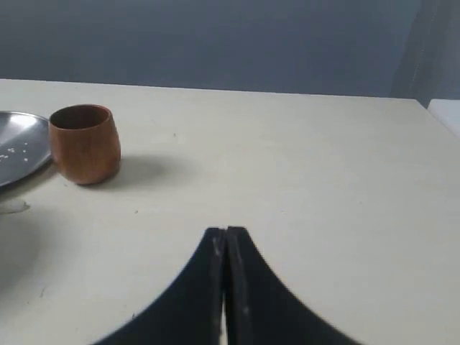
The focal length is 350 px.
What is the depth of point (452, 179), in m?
0.47
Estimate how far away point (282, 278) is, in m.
0.33
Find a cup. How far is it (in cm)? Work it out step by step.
Pixel: (83, 144)
Edges: (77, 104), (93, 184)
Apparent size = sqrt((93 - 77)**2 + (184 - 104)**2) = 82 px
Actual size ~ 9.7 cm
Depth = focal length * actual size / apparent size = 350 * 9.7 / 82 = 41.4 cm
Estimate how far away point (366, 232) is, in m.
0.38
